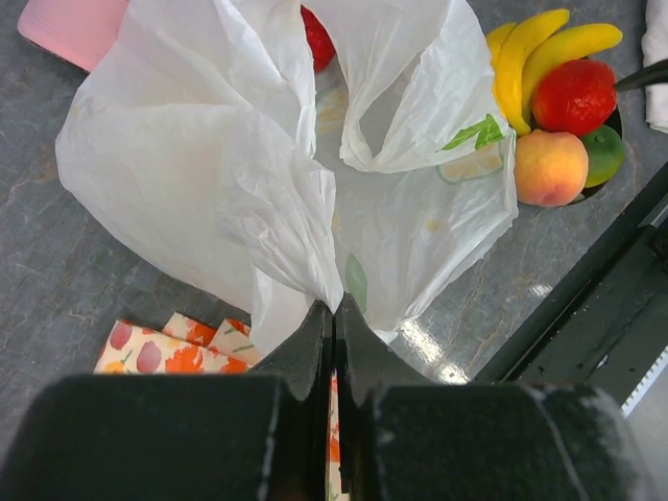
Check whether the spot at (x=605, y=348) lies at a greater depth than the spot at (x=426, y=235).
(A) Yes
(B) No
(A) Yes
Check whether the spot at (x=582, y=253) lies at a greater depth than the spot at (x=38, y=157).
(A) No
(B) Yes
(B) Yes
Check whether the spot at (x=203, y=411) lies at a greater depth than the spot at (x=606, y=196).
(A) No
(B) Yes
(A) No
